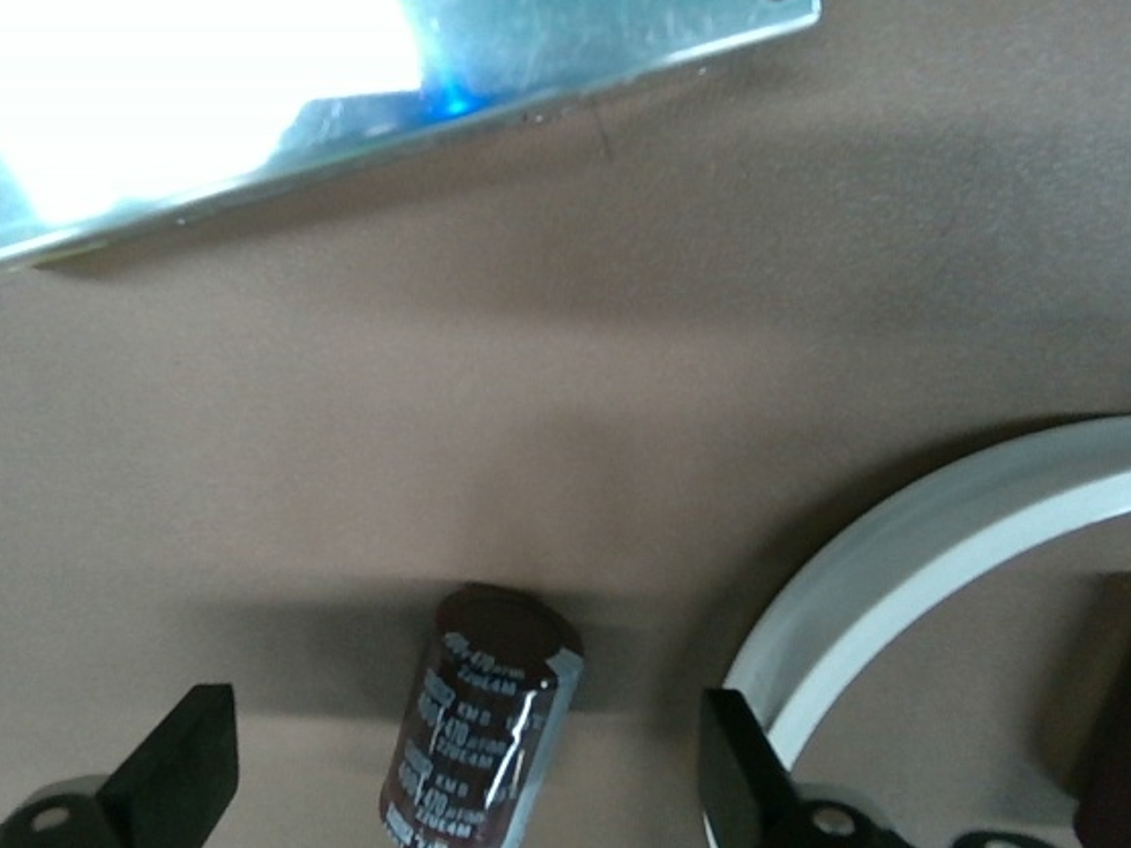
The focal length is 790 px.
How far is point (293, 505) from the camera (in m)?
0.16
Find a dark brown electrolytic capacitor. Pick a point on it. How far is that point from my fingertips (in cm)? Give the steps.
Where the fingertips would meet: pixel (467, 731), depth: about 16.4 cm
Dark brown electrolytic capacitor: pixel (499, 674), depth: about 13.8 cm
Ahead = object depth - fingertip depth = 13.8 - 16.4 = -2.6 cm
Right of the fingertips: about 0.7 cm
Down from the fingertips: about -2.0 cm
Distance = sqrt(ahead^2 + right^2 + down^2) = sqrt((-2.6)^2 + 0.7^2 + (-2.0)^2) = 3.4 cm
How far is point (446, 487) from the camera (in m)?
0.15
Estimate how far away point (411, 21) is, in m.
0.09
